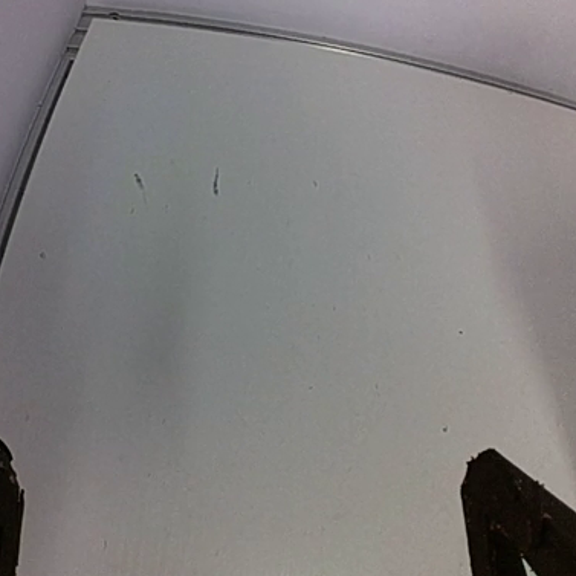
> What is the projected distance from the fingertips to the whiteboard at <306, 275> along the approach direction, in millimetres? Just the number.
276
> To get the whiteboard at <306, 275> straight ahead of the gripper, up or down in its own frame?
down
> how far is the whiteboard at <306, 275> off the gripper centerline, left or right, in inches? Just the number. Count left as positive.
-1.7
